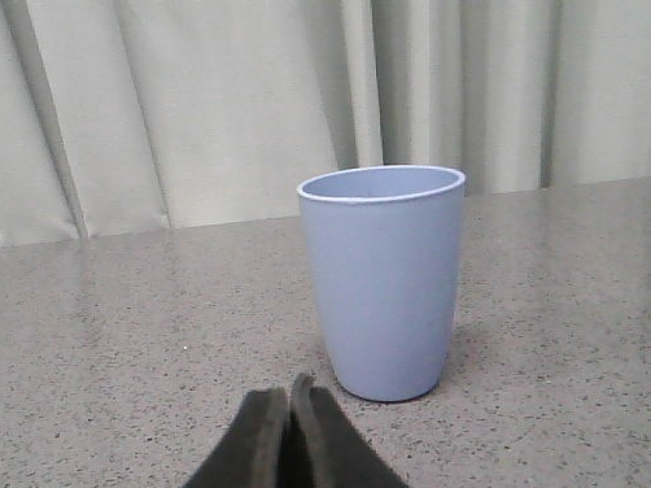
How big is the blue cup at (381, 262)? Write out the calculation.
True span ≈ 12.1 cm
Opposite edges: (381, 166), (381, 401)
Span in the image = 401 - 166 = 235 px
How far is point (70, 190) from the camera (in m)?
0.669
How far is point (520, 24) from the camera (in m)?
0.648
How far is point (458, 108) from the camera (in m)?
0.707
